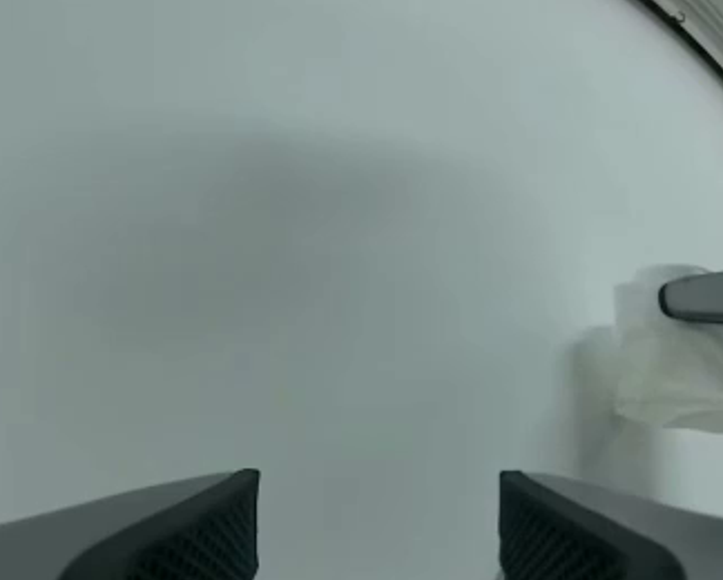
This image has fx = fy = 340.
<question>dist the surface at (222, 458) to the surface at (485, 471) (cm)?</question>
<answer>14.0cm</answer>
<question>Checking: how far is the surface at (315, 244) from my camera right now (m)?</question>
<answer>0.188m</answer>
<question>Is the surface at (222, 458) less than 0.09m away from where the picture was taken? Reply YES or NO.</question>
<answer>NO</answer>
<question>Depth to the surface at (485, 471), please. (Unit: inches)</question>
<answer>6.6in</answer>
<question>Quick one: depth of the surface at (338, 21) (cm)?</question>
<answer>26.4cm</answer>
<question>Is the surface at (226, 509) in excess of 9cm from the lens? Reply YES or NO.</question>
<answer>NO</answer>
